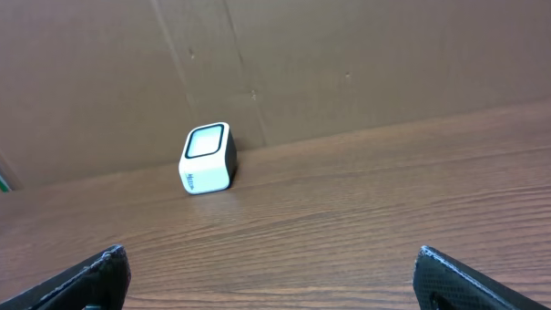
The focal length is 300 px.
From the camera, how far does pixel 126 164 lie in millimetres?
758

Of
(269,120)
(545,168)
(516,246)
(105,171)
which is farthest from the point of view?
(105,171)

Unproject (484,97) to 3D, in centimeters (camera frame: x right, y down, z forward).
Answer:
(38.7, -10.8, 55.0)

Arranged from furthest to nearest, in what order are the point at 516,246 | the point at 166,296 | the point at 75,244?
1. the point at 75,244
2. the point at 166,296
3. the point at 516,246

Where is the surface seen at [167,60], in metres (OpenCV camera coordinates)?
(-0.228, -0.199, 0.615)

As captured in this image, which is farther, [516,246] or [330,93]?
[330,93]

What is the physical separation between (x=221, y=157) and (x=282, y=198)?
13.5 centimetres

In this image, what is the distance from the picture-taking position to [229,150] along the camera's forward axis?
561mm

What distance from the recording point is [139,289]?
0.364 metres

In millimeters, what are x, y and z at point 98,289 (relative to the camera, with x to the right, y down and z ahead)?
(-48, 36, 79)

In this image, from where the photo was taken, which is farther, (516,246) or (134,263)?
(134,263)

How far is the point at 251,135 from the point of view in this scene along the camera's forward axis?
66.1 centimetres

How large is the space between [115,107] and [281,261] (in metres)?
0.565

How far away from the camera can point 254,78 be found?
0.603 m

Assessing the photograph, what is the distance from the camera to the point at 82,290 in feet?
0.236

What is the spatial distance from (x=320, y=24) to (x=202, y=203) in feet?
1.264

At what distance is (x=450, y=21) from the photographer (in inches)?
19.82

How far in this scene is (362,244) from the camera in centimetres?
34.2

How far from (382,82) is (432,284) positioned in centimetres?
53.7

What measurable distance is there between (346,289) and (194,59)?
20.14 inches

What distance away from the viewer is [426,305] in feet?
0.290

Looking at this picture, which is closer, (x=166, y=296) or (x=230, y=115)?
(x=166, y=296)

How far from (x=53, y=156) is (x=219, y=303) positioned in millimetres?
739
